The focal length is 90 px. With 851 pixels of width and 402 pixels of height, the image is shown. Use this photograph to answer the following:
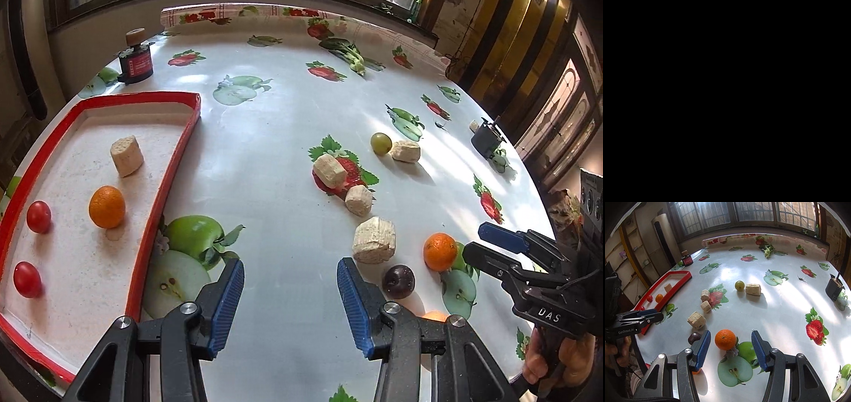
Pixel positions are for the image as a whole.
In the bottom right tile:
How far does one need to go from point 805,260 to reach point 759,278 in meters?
0.34

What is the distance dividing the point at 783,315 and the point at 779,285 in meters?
0.10

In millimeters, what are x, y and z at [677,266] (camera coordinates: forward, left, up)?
(474, 325, 255)

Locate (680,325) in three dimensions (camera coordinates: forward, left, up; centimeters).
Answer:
(21.2, 12.6, -4.4)

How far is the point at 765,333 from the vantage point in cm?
16.5

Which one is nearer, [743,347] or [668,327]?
[743,347]

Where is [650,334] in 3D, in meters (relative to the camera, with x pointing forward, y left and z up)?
(0.207, 0.246, -0.083)

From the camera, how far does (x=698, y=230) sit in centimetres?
134.5

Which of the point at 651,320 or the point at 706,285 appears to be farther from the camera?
the point at 706,285

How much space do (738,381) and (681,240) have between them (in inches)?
97.26

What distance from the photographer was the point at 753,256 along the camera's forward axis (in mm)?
388

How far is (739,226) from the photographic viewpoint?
970 millimetres

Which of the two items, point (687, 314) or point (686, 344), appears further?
point (687, 314)

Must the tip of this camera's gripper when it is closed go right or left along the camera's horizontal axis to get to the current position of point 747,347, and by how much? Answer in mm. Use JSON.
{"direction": "right", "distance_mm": 29}

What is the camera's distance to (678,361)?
0.06 metres

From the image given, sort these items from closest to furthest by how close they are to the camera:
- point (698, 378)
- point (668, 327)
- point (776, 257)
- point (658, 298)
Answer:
point (698, 378)
point (668, 327)
point (658, 298)
point (776, 257)

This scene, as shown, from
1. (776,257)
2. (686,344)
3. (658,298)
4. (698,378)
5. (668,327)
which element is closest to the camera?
(698,378)

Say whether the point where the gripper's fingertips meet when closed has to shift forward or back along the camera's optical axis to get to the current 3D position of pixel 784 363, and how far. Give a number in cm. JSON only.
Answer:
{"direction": "back", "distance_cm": 7.2}

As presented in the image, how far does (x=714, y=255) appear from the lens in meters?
0.48

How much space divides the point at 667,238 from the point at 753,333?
7.214ft

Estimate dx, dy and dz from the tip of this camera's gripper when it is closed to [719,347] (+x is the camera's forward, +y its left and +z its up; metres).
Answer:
(0.019, 0.020, -0.030)

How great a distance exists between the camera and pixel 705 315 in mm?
217

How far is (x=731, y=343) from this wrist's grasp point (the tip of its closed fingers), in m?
0.02

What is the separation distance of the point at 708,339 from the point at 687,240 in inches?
85.77

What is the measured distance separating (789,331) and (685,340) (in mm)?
218

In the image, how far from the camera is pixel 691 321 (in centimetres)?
17.7

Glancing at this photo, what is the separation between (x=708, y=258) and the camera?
470mm
